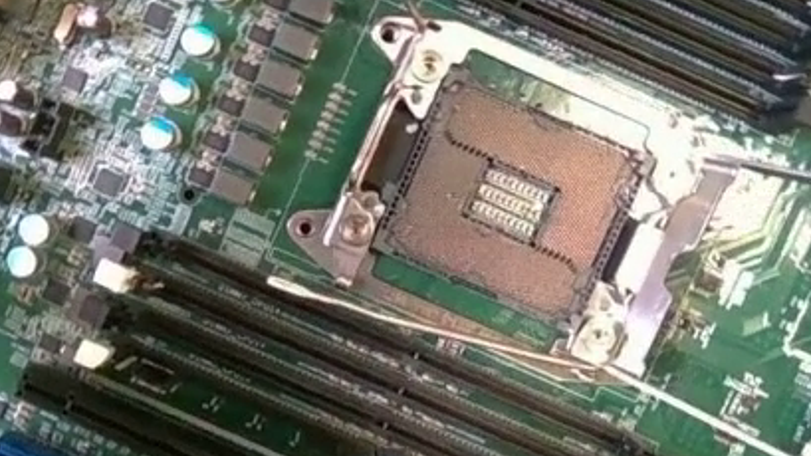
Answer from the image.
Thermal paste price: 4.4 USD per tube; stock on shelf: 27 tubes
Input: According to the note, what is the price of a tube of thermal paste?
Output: 4.4 USD
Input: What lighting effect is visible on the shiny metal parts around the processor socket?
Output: Bright glare
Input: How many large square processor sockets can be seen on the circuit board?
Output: One
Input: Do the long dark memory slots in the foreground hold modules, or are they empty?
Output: They are empty
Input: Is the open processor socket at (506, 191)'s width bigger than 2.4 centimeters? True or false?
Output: True
